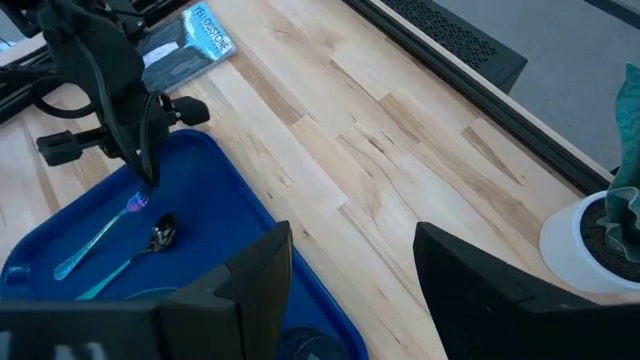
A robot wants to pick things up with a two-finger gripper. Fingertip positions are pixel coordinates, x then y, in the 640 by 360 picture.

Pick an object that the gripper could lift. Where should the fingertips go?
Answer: [[151, 220], [184, 246]]

